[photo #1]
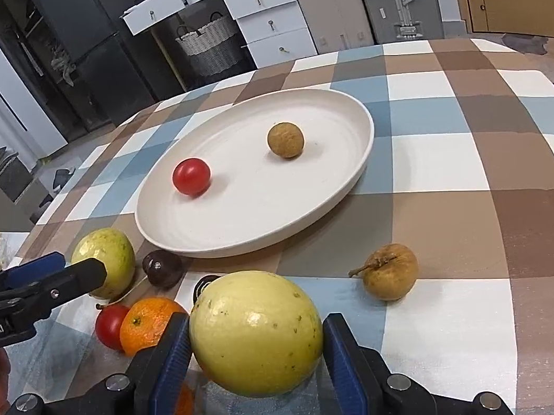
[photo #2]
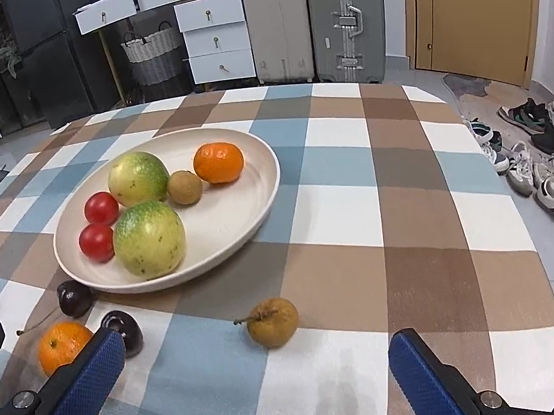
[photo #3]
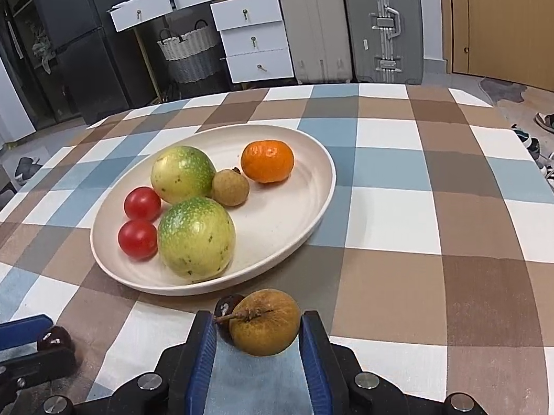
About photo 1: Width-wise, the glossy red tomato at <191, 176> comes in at 3 cm.
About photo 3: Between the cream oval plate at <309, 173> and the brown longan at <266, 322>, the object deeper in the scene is the cream oval plate.
